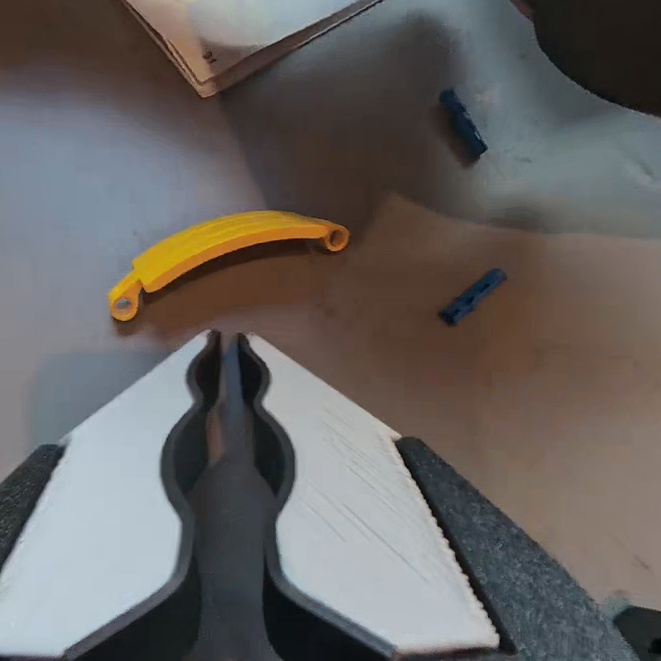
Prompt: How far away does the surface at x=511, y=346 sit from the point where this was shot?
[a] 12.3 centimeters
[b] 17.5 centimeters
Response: [b] 17.5 centimeters

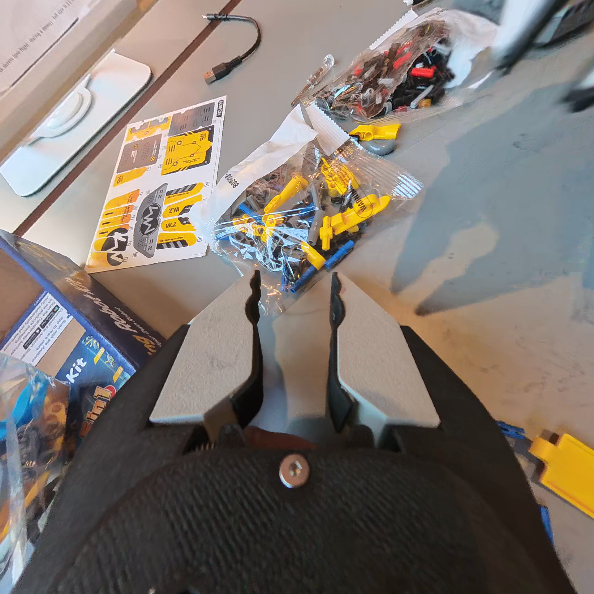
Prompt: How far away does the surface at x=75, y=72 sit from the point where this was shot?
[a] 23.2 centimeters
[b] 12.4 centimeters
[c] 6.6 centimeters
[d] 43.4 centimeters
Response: [a] 23.2 centimeters

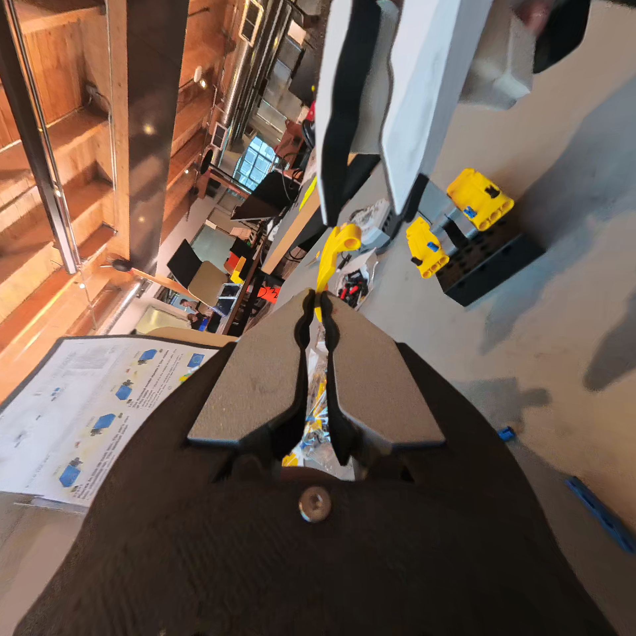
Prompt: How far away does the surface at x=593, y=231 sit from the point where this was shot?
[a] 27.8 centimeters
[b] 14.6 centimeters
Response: [b] 14.6 centimeters

